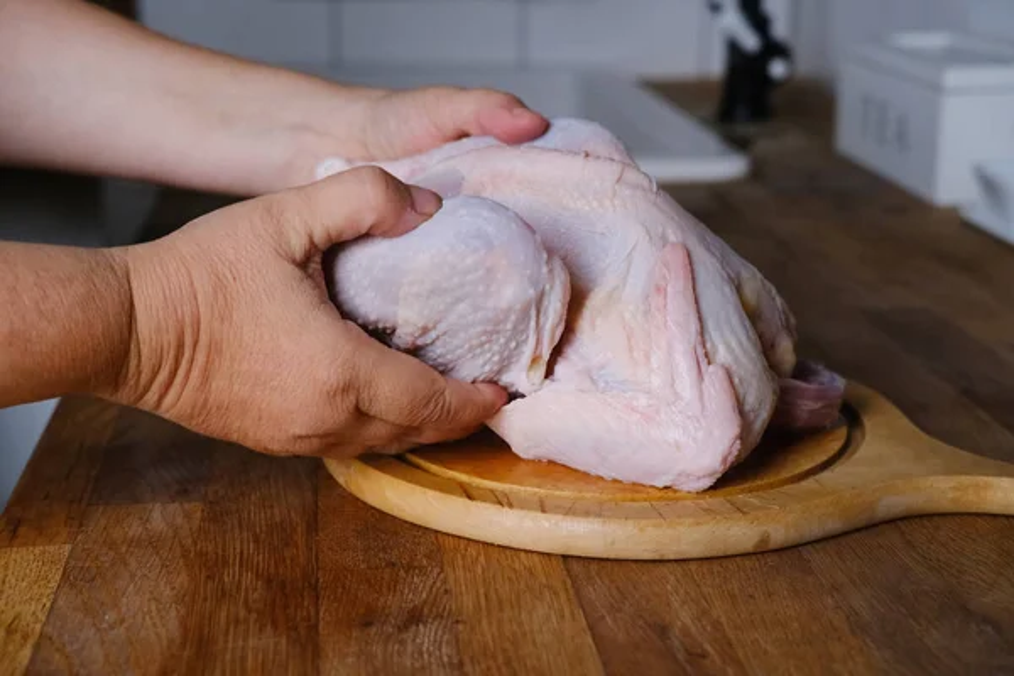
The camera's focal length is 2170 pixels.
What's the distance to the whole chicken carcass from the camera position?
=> 38.9 inches
